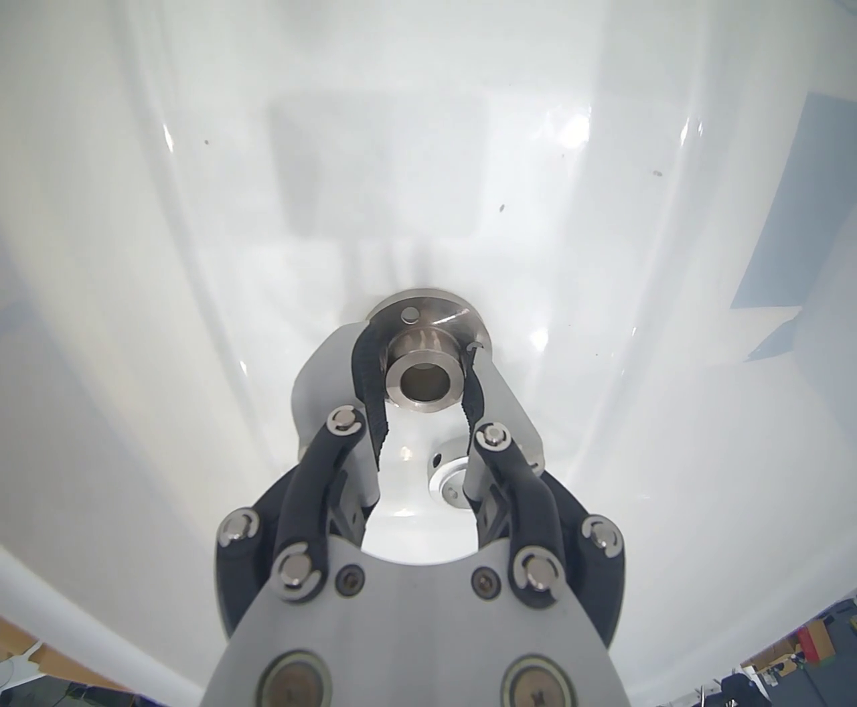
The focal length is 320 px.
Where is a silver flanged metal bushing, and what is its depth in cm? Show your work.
Location: (426, 330)
Edge pixels: (419, 289), (447, 405)
Span in the image = sqrt((447 - 419)^2 + (405 - 289)^2) = 119 px
True span ≈ 4.8 cm
Distance = focal length * true span / span in the image = 320 * 4.8 / 119 = 12.9 cm
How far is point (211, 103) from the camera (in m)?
0.09
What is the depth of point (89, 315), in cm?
12.4
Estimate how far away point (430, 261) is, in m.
0.12
